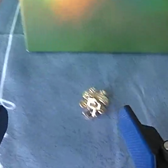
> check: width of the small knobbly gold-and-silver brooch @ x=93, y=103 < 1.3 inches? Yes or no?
Yes.
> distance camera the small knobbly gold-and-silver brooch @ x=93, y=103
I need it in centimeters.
It's 14.1 centimeters away.
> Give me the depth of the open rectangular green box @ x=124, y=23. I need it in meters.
About 0.151 meters.
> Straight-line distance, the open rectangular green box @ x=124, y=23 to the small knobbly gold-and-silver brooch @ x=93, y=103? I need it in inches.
Straight line: 2.8 inches.
